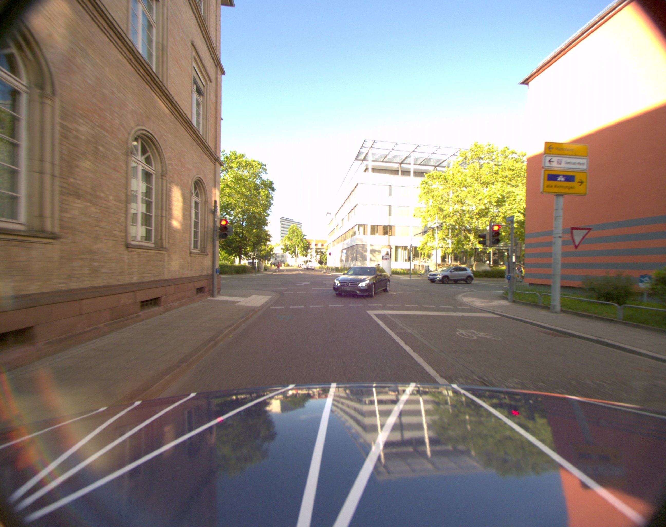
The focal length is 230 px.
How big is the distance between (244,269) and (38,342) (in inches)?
1157

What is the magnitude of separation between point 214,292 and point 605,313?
13222mm

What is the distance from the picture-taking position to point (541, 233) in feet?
41.2

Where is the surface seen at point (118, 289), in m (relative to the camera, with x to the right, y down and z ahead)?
(-4.49, 0.48, 4.87)

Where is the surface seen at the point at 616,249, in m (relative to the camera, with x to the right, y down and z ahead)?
(11.54, -0.69, 9.58)

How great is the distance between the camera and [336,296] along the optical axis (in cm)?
1104

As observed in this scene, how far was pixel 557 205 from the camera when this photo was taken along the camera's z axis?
11769mm

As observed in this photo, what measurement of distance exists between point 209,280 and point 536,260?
54.5 ft

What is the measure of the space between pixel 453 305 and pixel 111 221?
36.8ft

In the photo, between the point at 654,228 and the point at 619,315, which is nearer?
the point at 619,315

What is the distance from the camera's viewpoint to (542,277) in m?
12.5

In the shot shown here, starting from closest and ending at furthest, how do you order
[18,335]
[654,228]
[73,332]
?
[18,335]
[73,332]
[654,228]

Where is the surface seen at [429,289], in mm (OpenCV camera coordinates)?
(6443, 1584, 15740)

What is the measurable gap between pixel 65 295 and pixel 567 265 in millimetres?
17374

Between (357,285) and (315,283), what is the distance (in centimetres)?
824

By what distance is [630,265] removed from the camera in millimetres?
9159

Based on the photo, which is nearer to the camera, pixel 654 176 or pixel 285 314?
pixel 285 314

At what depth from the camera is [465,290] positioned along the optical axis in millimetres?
16028

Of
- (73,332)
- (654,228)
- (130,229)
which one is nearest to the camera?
(73,332)

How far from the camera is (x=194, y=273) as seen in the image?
845 cm

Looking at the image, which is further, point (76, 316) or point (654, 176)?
point (654, 176)

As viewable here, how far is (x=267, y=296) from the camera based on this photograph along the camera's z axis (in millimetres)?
11763

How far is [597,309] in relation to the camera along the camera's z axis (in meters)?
7.62
